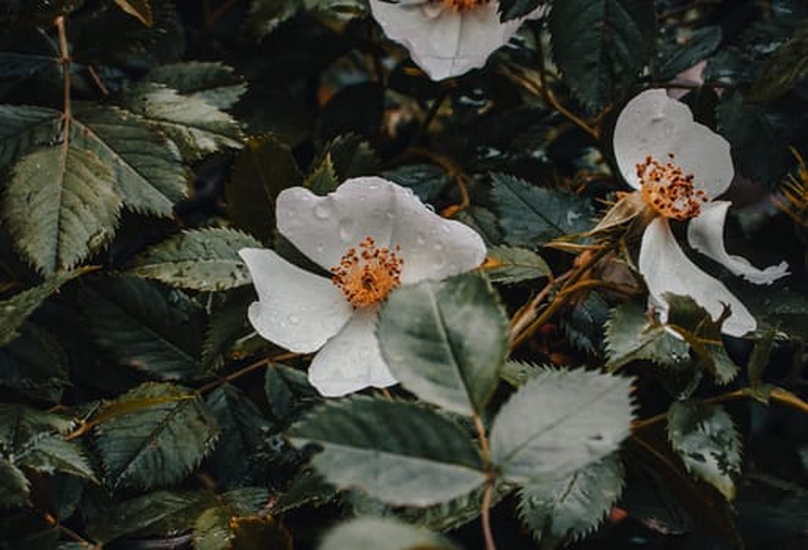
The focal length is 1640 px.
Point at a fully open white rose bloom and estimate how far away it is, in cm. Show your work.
Position in the image: (684, 194)
Edges: (646, 93), (725, 332)
Size in pixels = sqrt((725 - 646)^2 + (332 - 93)^2) = 252 px
True size: about 5.6 cm
Depth = focal length * true size / size in pixels = 1640 * 5.6 / 252 = 36.4 cm
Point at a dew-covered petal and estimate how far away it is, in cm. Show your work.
Position in the image: (337, 217)
Edges: (279, 230), (390, 206)
Size in pixels = sqrt((390 - 279)^2 + (230 - 206)^2) = 114 px
True size: about 2.5 cm
Depth = focal length * true size / size in pixels = 1640 * 2.5 / 114 = 36.0 cm
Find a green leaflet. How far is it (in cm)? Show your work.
Position in the image: (392, 450)
Edges: (293, 426), (483, 473)
Size in pixels = sqrt((483 - 293)^2 + (473 - 426)^2) = 196 px
True size: about 3.3 cm
Depth = focal length * true size / size in pixels = 1640 * 3.3 / 196 = 27.6 cm
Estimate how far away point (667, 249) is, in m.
0.362
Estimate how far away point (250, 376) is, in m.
0.382
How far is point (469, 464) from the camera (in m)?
0.279
